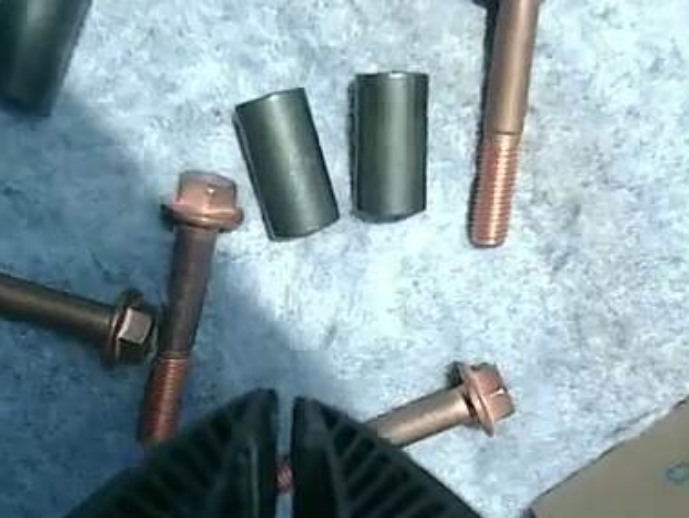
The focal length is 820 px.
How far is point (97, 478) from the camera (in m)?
0.226
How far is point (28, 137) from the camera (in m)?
0.205
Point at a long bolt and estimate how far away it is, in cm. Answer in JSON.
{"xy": [203, 207], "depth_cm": 19.5}
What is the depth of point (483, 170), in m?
0.207
